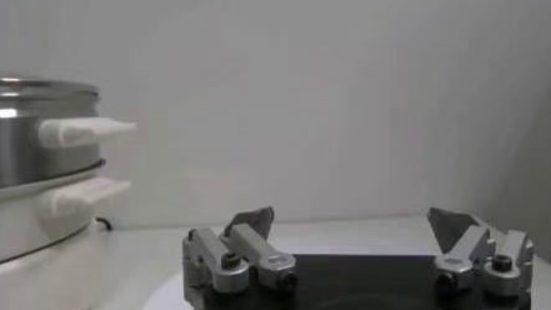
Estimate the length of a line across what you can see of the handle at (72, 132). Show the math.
Actual span ≈ 8.7 cm
Opposite edges: (39, 134), (133, 129)
Apparent span = sqrt((133 - 39)^2 + (134 - 129)^2) = 94 px
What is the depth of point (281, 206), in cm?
72.2
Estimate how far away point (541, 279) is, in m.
0.473
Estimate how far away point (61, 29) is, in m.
0.677
